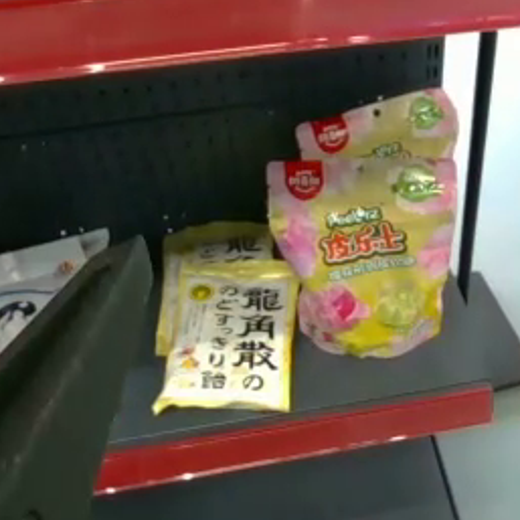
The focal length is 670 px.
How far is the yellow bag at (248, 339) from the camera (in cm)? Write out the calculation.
True size ≈ 12.0 cm
Endpoints: (174, 334), (291, 343)
Size in pixels = sqrt((291 - 174)^2 + (343 - 334)^2) = 117 px
Depth = focal length * true size / size in pixels = 670 * 12.0 / 117 = 68.7 cm
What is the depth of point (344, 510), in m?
0.996
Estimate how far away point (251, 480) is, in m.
1.019
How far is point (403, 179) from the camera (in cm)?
59.9
